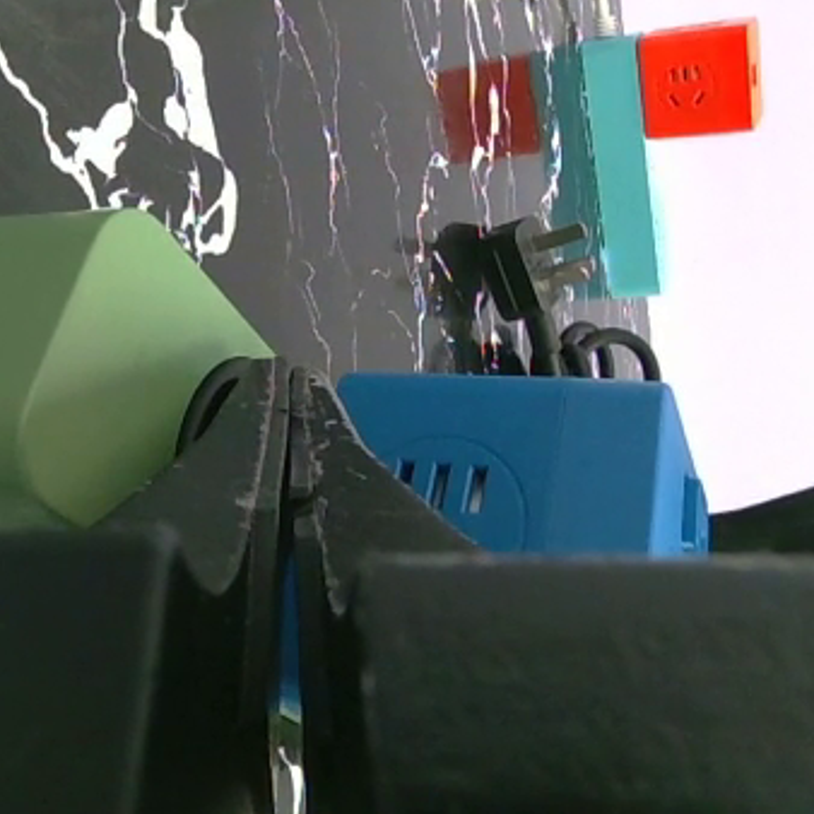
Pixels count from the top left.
**Find the left/right offset of the blue socket block at pixel (535, 466) relative to the tips of the gripper. I need it in meters.**
0.038 m to the right

